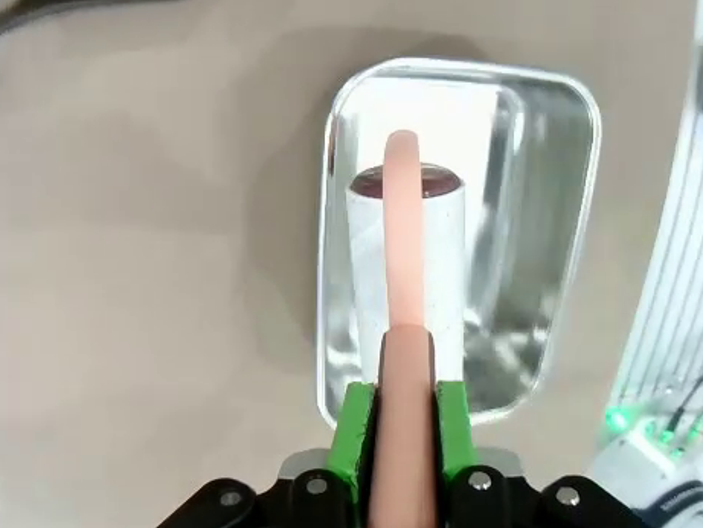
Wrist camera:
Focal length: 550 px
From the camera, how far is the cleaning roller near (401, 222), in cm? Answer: 16
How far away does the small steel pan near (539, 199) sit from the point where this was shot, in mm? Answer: 277
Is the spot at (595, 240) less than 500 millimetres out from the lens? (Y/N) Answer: Y
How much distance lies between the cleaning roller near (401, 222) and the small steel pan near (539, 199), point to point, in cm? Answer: 14
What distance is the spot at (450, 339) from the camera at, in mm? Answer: 197
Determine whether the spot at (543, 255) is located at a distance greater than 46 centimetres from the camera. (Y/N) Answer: N
